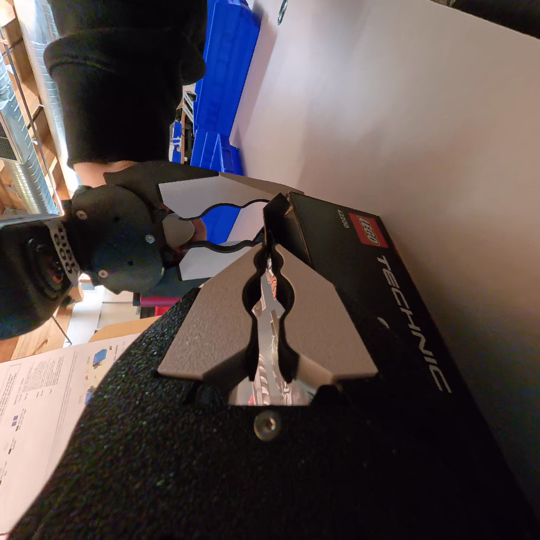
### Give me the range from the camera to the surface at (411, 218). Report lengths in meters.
0.166 meters

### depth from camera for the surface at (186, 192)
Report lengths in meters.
0.153 meters

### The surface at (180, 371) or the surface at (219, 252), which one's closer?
The surface at (180, 371)

